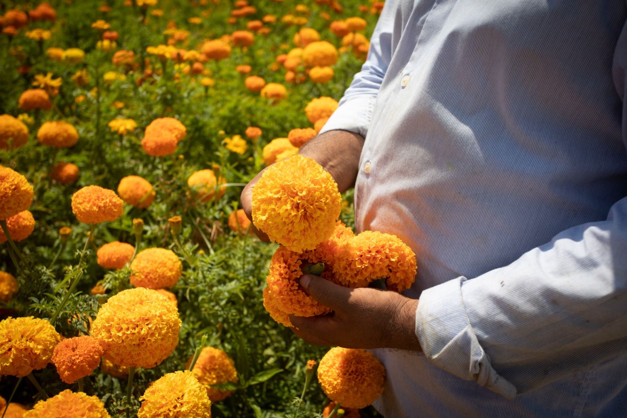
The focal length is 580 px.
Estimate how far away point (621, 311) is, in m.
0.52
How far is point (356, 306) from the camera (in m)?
0.60
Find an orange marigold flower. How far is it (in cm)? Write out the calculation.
Pixel: (296, 202)
Edge pixels: (287, 159), (306, 249)
Size in the image = √((306 - 287)² + (249 - 159)²) = 92 px
Real size ≈ 9.0 cm
Depth = focal length · real size / size in the image = 580 · 9.0 / 92 = 56.7 cm
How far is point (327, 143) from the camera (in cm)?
80.8
